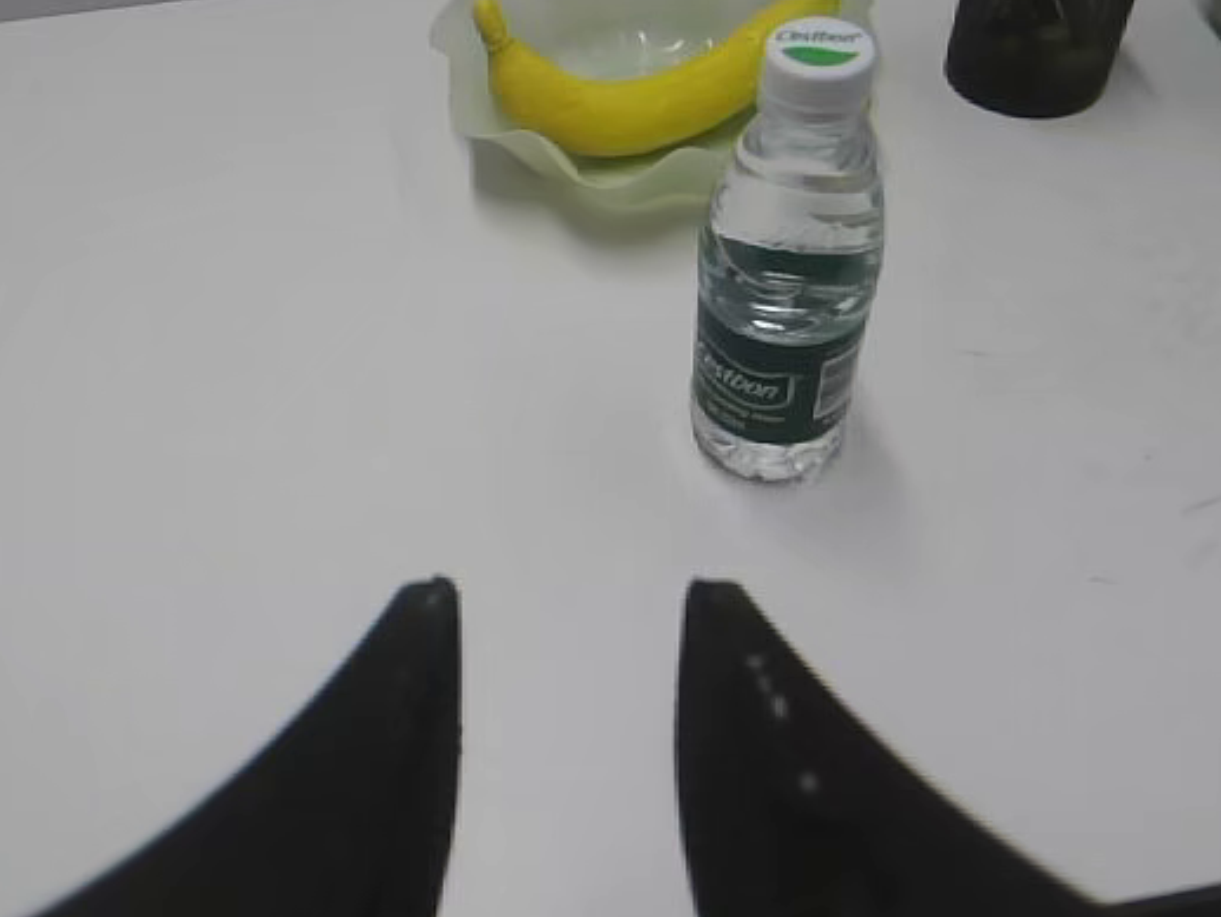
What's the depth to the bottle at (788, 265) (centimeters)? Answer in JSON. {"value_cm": 35.7}
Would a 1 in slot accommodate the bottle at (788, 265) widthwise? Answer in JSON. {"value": false}
